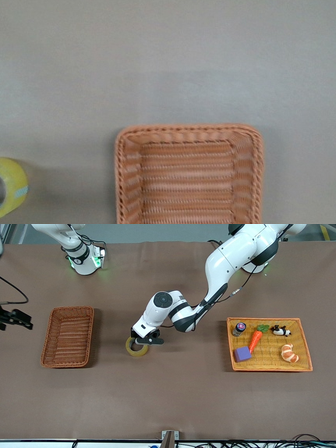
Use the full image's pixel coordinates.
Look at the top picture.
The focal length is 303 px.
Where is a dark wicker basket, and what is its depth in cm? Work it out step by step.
Pixel: (124, 218)
Endpoints: (117, 222), (260, 219)
Apparent size = √((260 - 117)² + (222 - 219)²) = 143 px
Real size ≈ 24.3 cm
Distance = focal length · real size / apparent size = 303 · 24.3 / 143 = 51.5 cm
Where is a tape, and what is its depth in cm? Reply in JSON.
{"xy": [8, 179], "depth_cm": 51.9}
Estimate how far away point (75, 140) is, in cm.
56.1
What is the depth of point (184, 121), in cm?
55.2
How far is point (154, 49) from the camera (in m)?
0.54
